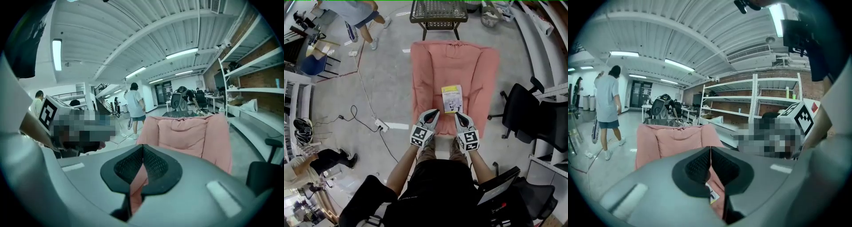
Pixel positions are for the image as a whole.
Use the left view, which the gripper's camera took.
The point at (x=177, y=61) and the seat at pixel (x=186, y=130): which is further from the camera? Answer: the point at (x=177, y=61)
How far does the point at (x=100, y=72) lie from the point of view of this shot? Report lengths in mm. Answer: 2529 mm
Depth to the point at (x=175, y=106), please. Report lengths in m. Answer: 1.736 m
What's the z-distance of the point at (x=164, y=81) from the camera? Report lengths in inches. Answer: 198.6 in
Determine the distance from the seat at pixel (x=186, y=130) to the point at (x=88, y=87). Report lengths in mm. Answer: 4237 mm
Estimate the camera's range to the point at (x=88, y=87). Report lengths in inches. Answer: 111.6 in
